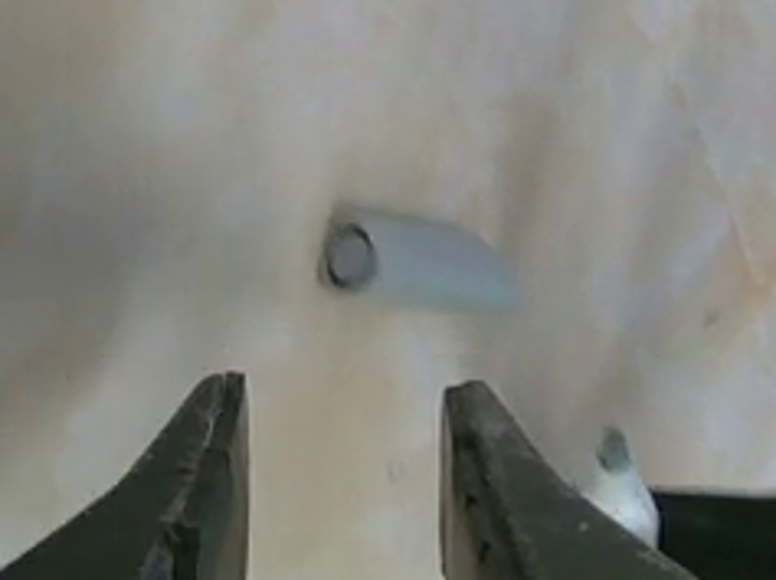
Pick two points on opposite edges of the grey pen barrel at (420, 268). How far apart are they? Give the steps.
Actual size ≈ 1.3 cm
Endpoints: (415, 304), (428, 220)
Size in the image = √((428 - 415)² + (304 - 220)²) = 85 px
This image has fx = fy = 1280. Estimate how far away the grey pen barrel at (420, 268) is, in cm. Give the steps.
Depth = focal length · actual size / size in the image = 1280 · 1.3 / 85 = 19.6 cm
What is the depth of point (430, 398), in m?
0.21
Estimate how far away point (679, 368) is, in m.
0.27
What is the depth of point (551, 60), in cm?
21.3
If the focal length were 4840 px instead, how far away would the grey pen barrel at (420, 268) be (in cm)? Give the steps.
Depth = focal length · actual size / size in the image = 4840 · 1.3 / 85 = 74.0 cm
